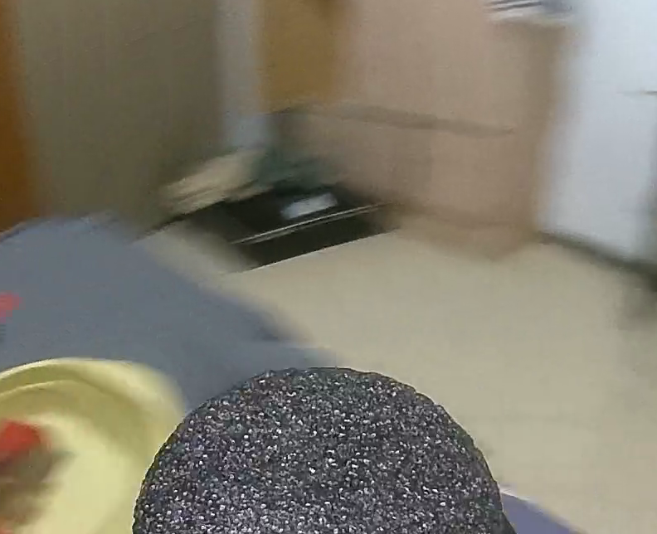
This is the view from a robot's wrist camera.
Q1. What distance separates pixel [363, 264] from the camera in metres? Digits only.
A1. 1.94

Q2. Which is the more faraway one, pixel [188, 301] or pixel [289, 188]?
A2. pixel [289, 188]

Q3. What's the distance between pixel [289, 188] and pixel [188, 301] in metres? Digits only.
A3. 1.62

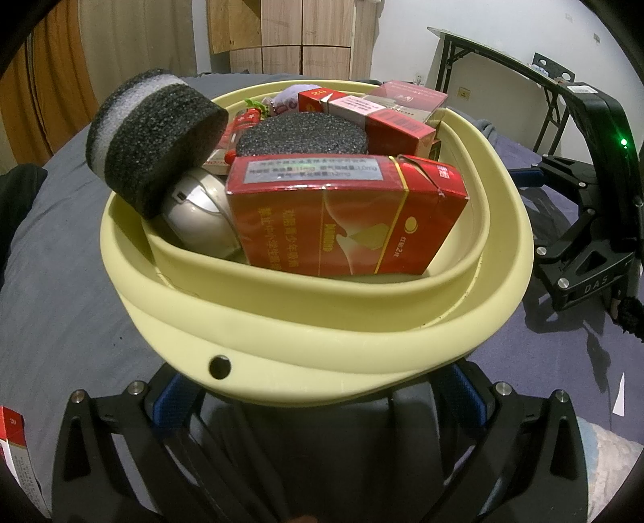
Q4. What distance separates pixel [216, 67] from the camera in metres? Digits only.
A4. 1.51

Q5. Which is the more faraway one, pixel [391, 74] or pixel [496, 97]?
A5. pixel [391, 74]

Q6. What's the distance between pixel [321, 66] and pixel [339, 59] in metres? Digits only.
A6. 0.15

